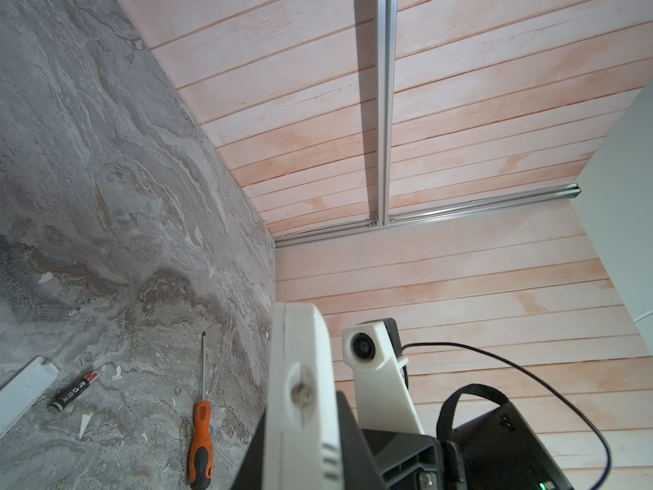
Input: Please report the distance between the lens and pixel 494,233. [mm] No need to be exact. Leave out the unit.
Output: 889
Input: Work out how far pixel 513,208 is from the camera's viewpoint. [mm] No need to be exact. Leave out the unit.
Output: 909
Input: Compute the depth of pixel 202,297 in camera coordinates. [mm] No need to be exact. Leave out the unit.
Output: 455
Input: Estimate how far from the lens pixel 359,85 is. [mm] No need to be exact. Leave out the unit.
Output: 571
